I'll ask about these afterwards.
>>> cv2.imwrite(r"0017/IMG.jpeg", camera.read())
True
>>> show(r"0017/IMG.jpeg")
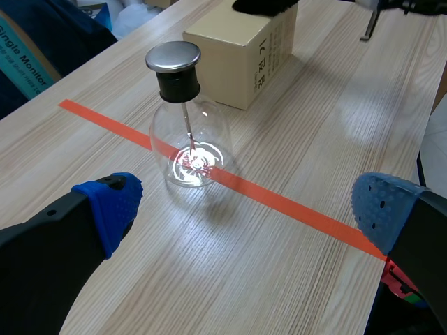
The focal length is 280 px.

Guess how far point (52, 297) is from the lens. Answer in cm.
7.2cm

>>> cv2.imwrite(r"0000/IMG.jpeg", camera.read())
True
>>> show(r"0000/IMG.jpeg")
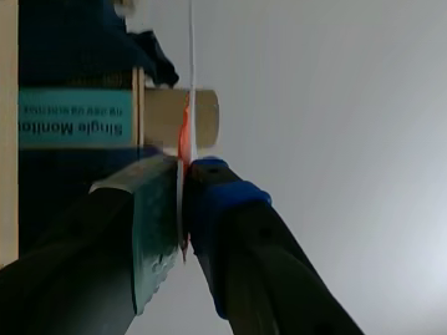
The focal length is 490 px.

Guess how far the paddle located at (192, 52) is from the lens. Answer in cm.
106.0cm

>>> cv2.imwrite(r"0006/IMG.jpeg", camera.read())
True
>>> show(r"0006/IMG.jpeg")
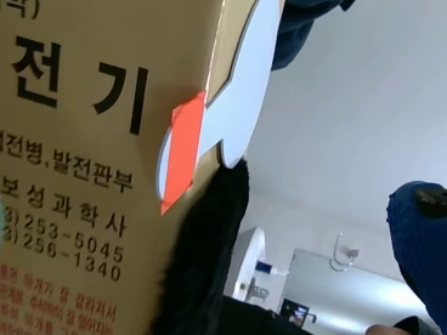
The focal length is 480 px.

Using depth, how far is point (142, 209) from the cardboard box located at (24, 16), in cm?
6.7cm

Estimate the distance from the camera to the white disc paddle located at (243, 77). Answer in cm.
16.8cm

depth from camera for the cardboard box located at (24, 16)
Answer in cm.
14.2cm

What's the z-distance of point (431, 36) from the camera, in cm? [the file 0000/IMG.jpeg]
103.7cm

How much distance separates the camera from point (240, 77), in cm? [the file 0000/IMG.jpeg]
111.0cm

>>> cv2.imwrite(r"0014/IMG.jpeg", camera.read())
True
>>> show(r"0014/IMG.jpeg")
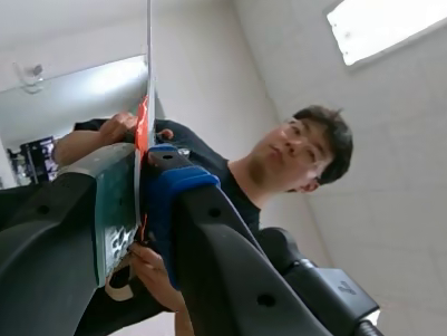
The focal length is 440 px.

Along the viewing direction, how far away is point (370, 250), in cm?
243.2cm

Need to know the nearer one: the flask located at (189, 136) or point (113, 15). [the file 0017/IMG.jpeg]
The flask located at (189, 136)

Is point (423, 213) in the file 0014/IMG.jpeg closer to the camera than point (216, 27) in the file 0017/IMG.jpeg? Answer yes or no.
No

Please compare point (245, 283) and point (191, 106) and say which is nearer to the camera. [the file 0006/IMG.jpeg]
Point (191, 106)

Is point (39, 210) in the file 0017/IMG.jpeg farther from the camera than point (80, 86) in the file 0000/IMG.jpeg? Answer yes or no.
No

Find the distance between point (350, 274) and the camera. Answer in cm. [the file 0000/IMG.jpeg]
172.6cm

